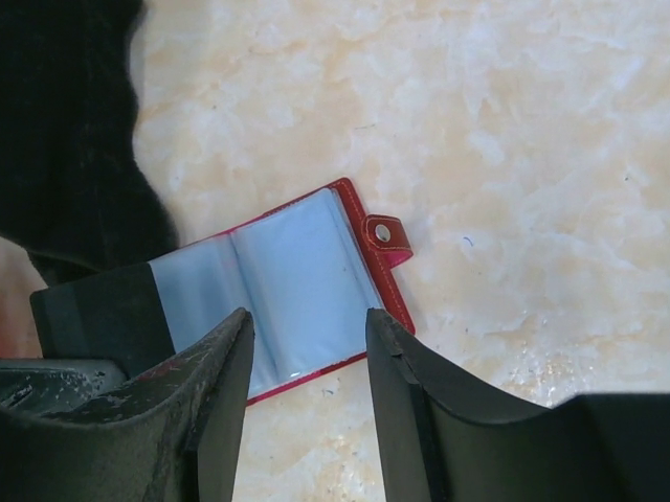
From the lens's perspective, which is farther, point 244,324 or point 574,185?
point 574,185

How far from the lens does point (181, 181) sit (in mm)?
299

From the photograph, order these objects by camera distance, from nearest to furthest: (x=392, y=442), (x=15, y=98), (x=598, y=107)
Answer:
(x=392, y=442) < (x=15, y=98) < (x=598, y=107)

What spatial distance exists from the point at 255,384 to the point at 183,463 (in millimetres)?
191

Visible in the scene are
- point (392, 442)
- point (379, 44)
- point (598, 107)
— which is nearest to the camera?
point (392, 442)

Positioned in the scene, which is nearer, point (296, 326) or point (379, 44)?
point (296, 326)

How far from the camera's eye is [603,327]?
0.238 metres

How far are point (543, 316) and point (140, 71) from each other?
31.2 centimetres

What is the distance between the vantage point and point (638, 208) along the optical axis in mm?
246

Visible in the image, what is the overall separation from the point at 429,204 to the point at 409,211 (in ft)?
0.040

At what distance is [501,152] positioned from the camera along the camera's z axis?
0.869 ft

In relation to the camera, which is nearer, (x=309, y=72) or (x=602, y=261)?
(x=602, y=261)

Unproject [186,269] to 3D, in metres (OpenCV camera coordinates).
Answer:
(-0.089, 0.011, 0.270)

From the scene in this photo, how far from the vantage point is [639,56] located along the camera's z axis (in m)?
0.261

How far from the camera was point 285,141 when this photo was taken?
291 mm

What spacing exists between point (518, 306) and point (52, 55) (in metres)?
0.297

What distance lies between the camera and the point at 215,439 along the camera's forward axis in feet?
0.292

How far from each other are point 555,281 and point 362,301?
0.105 meters

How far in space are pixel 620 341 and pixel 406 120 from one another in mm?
169

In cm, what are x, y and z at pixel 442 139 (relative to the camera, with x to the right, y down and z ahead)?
(6.4, -6.7, 27.3)

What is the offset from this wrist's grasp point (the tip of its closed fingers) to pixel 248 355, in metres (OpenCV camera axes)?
(-0.019, 0.010, -0.012)

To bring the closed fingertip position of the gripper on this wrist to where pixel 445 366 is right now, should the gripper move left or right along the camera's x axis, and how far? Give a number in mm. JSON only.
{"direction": "right", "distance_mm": 31}

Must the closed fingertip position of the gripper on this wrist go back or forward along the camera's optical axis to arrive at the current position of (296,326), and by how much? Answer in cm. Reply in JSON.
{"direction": "forward", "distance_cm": 10.7}

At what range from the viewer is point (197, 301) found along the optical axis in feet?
0.873

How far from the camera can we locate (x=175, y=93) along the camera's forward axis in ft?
1.030

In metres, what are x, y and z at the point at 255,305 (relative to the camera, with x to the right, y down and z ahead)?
(-0.046, 0.032, 0.263)

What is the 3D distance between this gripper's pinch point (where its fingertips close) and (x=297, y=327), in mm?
111
